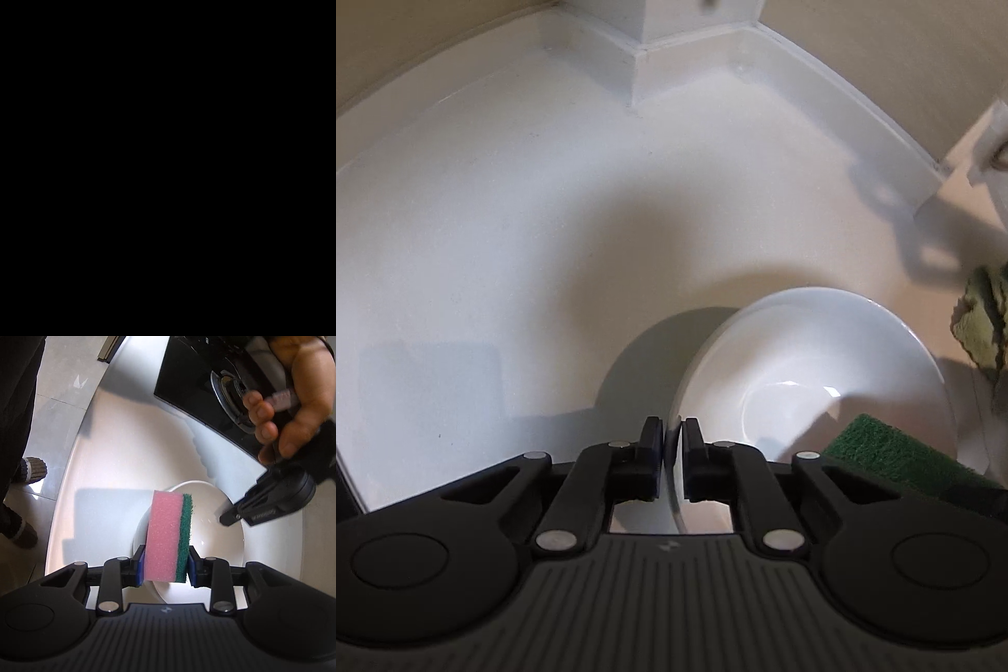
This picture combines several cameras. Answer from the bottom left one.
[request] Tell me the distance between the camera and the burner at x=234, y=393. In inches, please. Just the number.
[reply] 15.2
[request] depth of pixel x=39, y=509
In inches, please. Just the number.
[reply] 37.7
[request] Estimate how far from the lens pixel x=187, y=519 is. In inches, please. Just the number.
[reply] 5.1
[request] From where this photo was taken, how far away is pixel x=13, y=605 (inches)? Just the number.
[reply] 1.7
